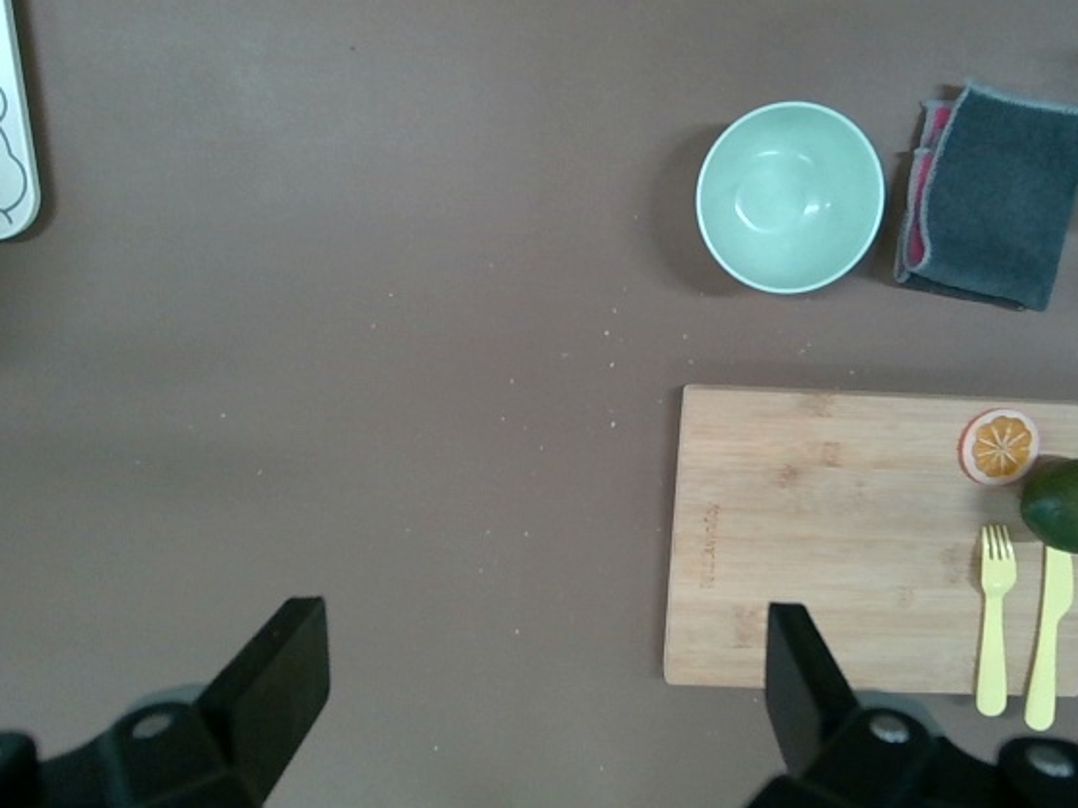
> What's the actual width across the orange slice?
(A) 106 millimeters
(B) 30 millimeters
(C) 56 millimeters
C
